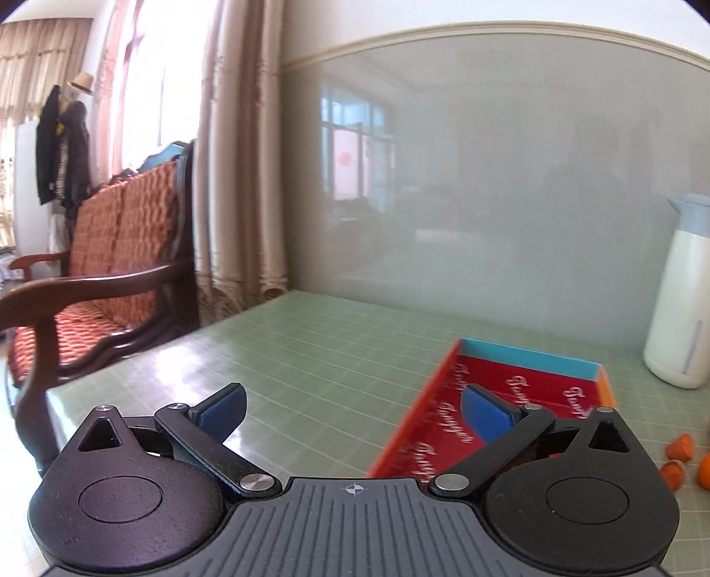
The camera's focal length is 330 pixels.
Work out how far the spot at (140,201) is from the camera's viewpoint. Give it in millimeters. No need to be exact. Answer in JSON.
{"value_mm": 856}
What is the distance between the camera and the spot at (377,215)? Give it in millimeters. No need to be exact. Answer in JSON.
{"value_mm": 618}
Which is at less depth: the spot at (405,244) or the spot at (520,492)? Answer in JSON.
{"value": "spot at (520,492)"}
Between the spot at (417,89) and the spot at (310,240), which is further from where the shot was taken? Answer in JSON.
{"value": "spot at (310,240)"}
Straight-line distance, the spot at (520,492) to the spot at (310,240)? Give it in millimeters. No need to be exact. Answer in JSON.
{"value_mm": 702}
